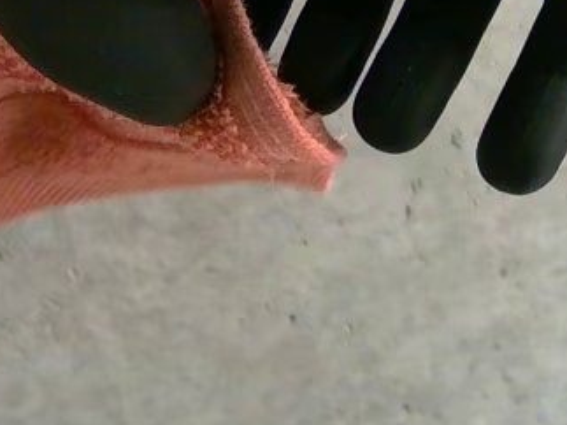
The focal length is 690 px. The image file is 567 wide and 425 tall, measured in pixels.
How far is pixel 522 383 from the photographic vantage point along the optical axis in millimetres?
698

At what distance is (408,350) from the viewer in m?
0.658

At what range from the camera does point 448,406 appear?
2.231 feet

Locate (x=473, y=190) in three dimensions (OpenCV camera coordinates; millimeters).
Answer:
(179, -21, 646)

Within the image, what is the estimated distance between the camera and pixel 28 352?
57.2 cm

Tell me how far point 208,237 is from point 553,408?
0.405 metres

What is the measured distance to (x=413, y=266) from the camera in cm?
64.4

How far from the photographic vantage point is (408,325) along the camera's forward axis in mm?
654

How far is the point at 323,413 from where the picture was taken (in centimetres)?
64.7

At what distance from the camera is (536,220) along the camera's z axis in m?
0.669

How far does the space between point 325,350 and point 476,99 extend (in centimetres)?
26.9

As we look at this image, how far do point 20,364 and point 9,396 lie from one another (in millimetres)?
28

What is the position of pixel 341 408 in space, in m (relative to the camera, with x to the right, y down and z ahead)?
(0.054, 0.181, 0.651)

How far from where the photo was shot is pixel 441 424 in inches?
26.84

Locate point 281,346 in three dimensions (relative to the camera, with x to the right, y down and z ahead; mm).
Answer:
(-1, 119, 626)

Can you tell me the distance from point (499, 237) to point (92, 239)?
37.5cm

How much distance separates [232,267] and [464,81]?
0.883ft

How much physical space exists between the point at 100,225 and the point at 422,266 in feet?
0.954
